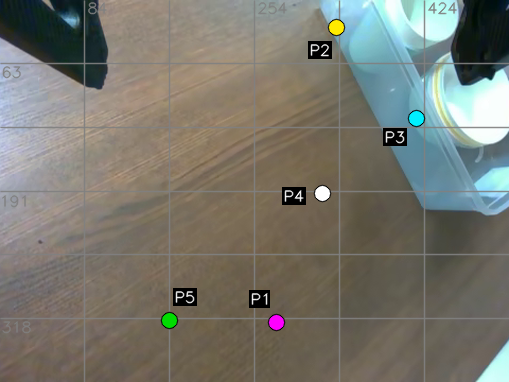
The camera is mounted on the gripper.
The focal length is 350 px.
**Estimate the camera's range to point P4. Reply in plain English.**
It's about 39.0 cm away.

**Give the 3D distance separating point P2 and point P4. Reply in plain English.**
Close to 20.2 cm.

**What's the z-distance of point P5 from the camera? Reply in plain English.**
Estimated at 33.0 cm.

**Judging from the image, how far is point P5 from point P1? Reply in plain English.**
Straight line: 10.7 cm.

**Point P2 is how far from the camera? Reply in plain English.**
Its depth is about 40.7 cm.

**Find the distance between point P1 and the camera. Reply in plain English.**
35.9 cm from the camera.

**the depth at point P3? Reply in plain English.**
Approximately 35.6 cm.

